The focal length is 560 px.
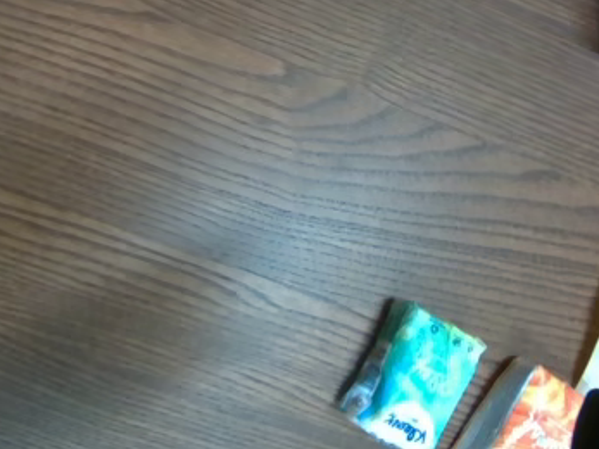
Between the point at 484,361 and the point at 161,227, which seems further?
the point at 484,361

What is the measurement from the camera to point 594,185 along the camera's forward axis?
1.227 feet

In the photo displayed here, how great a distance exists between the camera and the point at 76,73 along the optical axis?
0.983 ft

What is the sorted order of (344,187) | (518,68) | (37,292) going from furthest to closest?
1. (518,68)
2. (344,187)
3. (37,292)

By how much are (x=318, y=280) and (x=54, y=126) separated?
0.172 m

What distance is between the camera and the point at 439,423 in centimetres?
31.1

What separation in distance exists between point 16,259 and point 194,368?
114 mm

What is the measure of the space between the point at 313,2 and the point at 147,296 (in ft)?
0.645

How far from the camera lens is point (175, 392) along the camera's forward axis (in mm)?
306

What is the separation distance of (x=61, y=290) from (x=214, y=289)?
3.32 inches

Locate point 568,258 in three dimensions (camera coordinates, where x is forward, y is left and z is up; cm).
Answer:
(36.8, -16.6, -2.1)

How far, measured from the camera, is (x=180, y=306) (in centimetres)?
30.9

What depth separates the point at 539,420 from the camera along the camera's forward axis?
1.068ft

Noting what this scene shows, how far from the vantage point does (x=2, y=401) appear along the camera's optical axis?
284 mm

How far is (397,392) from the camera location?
0.304 metres

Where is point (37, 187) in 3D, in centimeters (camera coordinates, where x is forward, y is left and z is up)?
(29.2, 14.4, 2.0)

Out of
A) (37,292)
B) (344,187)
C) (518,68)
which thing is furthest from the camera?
(518,68)

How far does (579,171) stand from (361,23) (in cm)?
16.6

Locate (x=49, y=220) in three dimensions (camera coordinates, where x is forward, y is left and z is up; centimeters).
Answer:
(29.3, 13.7, 0.2)

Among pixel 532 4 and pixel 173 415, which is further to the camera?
pixel 532 4

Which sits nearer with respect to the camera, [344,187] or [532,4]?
[344,187]

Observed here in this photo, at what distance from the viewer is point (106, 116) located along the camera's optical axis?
0.303 meters

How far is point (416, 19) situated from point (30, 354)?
29.7 centimetres
